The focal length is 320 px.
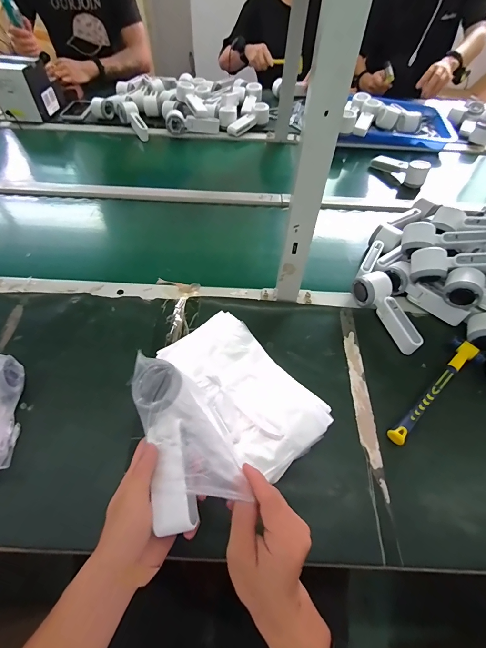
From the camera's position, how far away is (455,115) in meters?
1.099

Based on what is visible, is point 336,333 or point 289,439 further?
point 336,333

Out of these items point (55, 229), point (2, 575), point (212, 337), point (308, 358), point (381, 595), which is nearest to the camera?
point (212, 337)

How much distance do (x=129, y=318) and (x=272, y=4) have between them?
1.416 m

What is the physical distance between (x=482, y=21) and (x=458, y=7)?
12.9 cm

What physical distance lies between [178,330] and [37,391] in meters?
0.244

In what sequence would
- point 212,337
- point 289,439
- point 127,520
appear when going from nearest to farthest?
1. point 127,520
2. point 289,439
3. point 212,337

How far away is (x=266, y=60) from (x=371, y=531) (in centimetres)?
150.5

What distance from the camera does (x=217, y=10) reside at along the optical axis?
5.946ft

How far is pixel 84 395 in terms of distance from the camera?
514 mm

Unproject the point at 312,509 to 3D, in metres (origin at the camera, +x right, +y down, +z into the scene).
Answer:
(0.091, 0.242, 0.413)

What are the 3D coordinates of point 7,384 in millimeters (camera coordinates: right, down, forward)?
(-350, 89, 468)

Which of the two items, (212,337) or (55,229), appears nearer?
(212,337)

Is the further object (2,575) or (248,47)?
(248,47)

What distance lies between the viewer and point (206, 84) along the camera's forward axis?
1.126 m

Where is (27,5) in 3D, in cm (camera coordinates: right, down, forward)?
(-78.1, -115.6, 114.4)

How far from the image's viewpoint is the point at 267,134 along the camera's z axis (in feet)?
3.416

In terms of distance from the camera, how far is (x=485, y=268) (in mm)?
552

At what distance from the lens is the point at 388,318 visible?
580mm

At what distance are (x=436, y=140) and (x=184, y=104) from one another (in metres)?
0.820

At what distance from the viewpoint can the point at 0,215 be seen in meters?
1.404

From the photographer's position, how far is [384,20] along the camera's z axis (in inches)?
49.11

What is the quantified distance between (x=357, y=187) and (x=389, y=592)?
119.1cm
